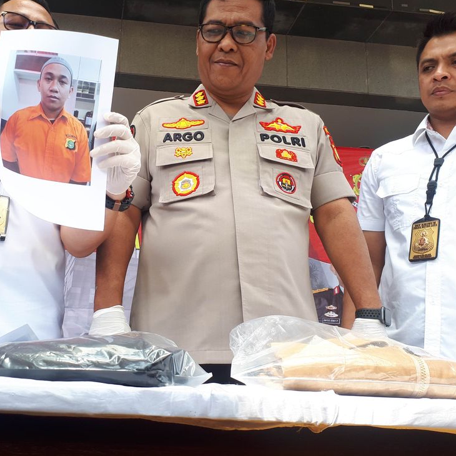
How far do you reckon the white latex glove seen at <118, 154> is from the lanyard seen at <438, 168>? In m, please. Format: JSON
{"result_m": 1.1}
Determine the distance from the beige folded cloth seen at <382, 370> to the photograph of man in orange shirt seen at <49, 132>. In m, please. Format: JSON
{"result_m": 0.7}
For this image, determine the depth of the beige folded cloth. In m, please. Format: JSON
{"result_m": 1.4}
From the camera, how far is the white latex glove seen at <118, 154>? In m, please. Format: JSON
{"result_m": 1.8}
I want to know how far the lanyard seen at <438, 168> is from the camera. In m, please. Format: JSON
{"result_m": 2.5}
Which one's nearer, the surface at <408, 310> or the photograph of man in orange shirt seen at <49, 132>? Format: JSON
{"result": "photograph of man in orange shirt seen at <49, 132>"}
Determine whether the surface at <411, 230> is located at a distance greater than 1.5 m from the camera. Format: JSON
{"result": true}
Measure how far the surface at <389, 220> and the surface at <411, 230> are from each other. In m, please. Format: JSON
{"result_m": 0.1}
